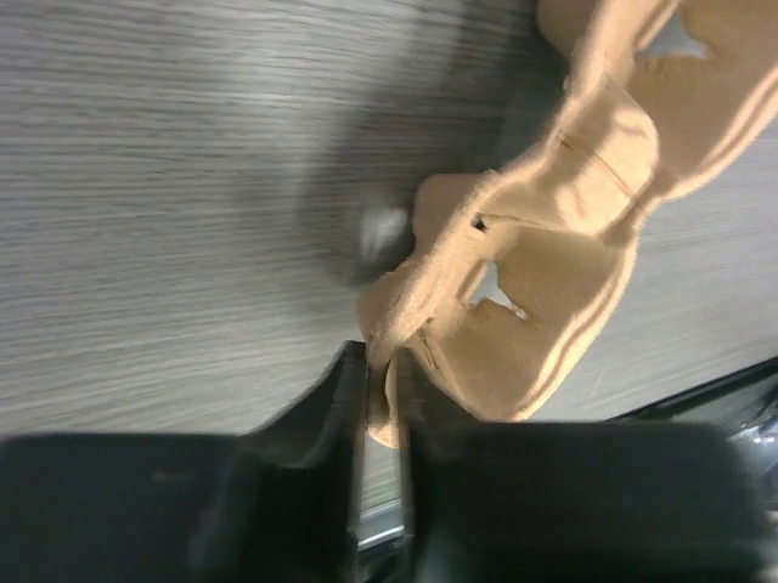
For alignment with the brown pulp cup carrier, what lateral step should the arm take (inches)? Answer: Right 3.0 in
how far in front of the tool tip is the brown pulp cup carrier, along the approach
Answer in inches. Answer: 1.6 in
